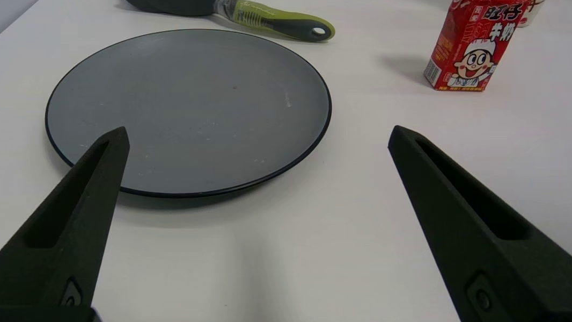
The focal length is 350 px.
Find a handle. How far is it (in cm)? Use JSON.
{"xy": [302, 26], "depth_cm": 38.3}
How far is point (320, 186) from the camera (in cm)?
23.7
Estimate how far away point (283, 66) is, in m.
0.321
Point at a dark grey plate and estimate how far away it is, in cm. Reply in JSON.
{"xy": [217, 98], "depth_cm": 30.1}
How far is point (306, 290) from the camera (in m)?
0.183
